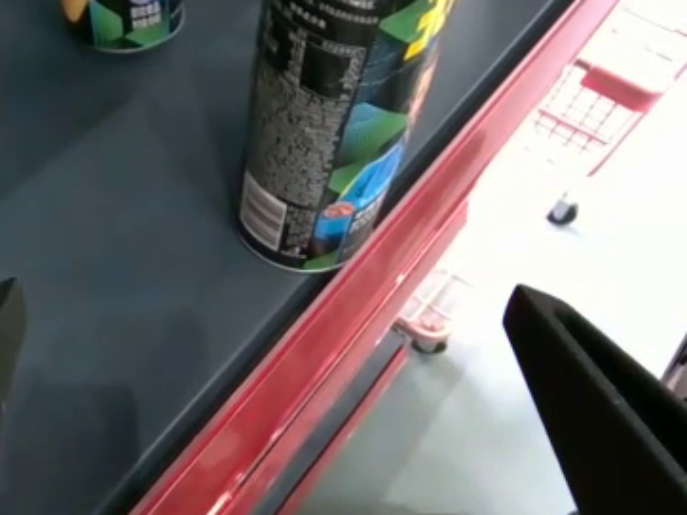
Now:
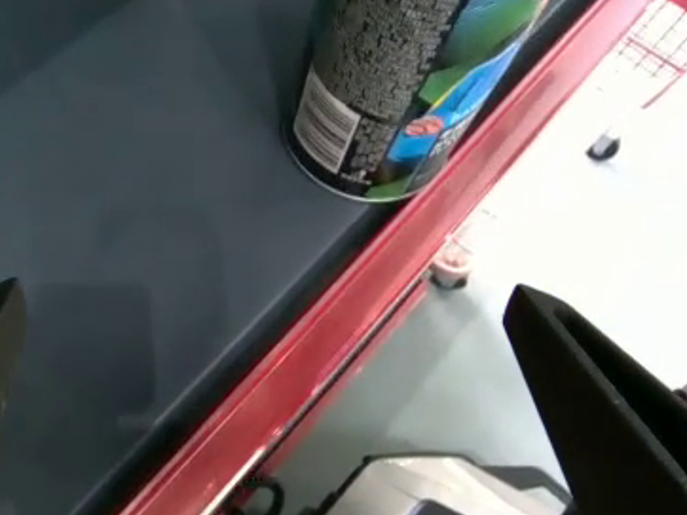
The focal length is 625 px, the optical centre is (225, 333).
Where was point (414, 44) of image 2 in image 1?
[315, 151]
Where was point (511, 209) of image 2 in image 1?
[483, 275]
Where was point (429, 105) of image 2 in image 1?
[338, 194]
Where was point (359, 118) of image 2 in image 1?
[286, 207]
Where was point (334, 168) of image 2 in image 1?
[275, 246]
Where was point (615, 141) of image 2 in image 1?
[573, 206]
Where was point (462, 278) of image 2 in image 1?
[441, 342]
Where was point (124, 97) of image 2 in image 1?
[99, 200]
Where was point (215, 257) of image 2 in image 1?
[179, 326]
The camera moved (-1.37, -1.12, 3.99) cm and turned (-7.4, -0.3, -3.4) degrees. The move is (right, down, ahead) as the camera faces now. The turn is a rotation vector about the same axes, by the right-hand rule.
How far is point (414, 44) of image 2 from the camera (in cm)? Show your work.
In image 1: (315, 151)
Lens distortion: small
Without the rotation = (315, 151) rotated by (7.4, 0.3, 3.4) degrees = (336, 66)
Parallax in x = 336 - 414 = -78 px
Pixels from centre = 336 - 225 = 111 px
Depth = (focal length × move right - pixels from centre × move ahead) / parallax = (625 × (-1.37) - 111 × 3.99) / (-78) = (-856.25 - 442.89) / (-78) = -1299.14 / (-78) = 16.7 cm
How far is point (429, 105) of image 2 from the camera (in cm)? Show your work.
In image 1: (338, 194)
Lens distortion: small
Without the rotation = (338, 194) rotated by (7.4, 0.3, 3.4) degrees = (357, 114)
Parallax in x = 357 - 429 = -72 px
Pixels from centre = 357 - 225 = 132 px
Depth = (focal length × move right - pixels from centre × move ahead) / parallax = (625 × (-1.37) - 132 × 3.99) / (-72) = (-856.25 - 526.68) / (-72) = -1382.93 / (-72) = 19.2 cm
